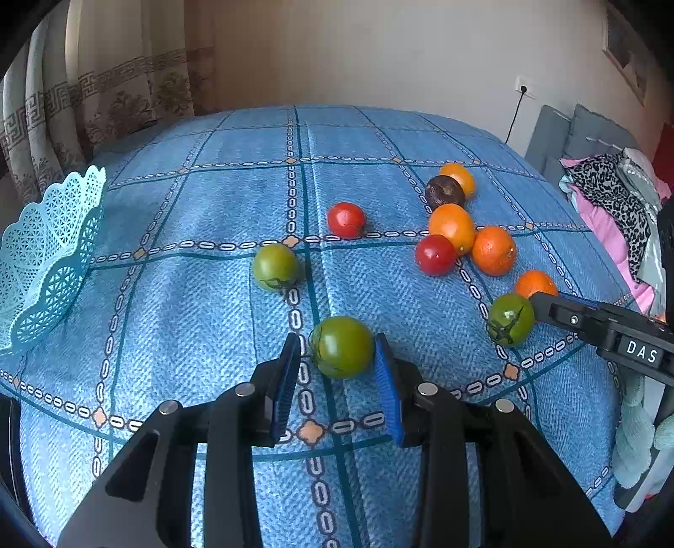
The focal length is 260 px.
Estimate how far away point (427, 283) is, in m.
0.171
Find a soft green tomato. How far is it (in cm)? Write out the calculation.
Position in the image: (342, 346)
Edges: (311, 352), (373, 342)
Size in the image = √((373 - 311)² + (352 - 342)²) = 63 px
Real size ≈ 2.9 cm
Depth = focal length · real size / size in the image = 260 · 2.9 / 63 = 12.0 cm
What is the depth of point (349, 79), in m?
0.870
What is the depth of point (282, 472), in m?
0.094
